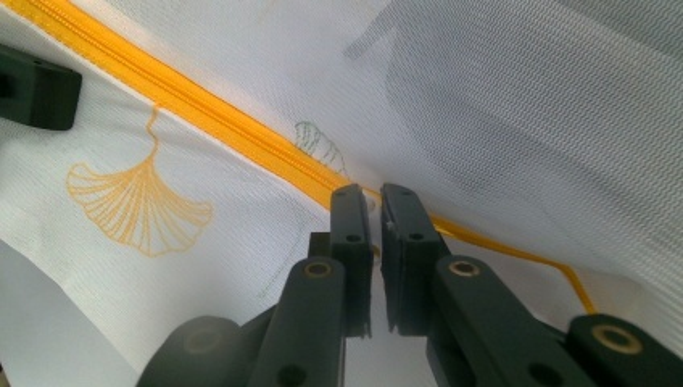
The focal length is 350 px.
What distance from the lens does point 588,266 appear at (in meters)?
0.098

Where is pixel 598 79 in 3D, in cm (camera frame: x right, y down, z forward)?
(7.6, -3.4, 10.2)

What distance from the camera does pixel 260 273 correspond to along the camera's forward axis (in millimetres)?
139

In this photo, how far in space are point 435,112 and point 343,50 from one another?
4.5cm

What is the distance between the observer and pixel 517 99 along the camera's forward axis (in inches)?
3.58

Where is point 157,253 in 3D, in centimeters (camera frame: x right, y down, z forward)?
(-8.1, 2.6, 15.3)

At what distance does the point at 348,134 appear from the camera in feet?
0.375

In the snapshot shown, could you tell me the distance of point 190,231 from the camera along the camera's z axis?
144 millimetres

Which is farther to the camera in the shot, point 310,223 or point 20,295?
point 20,295

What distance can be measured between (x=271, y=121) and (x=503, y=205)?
8.5 cm

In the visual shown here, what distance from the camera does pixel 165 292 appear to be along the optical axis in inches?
6.26

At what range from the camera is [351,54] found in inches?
4.84

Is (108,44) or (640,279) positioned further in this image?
(108,44)

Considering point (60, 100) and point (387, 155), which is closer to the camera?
point (387, 155)

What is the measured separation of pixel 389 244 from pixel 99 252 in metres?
0.148

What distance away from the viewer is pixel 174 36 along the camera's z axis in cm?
14.2

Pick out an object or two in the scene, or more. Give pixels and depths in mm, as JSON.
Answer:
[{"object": "orange zipper", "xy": [200, 104], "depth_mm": 139}]

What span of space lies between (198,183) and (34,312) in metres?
0.162
